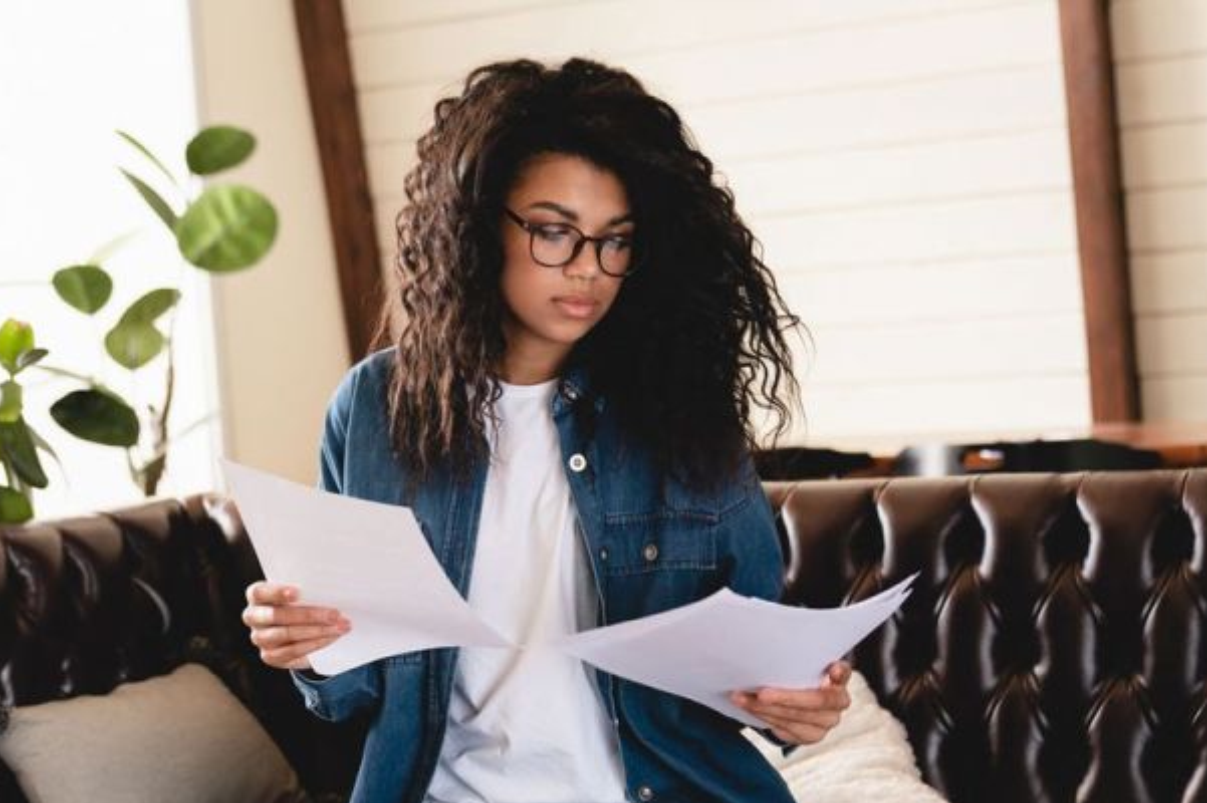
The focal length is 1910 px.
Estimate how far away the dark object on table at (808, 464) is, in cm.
382.2
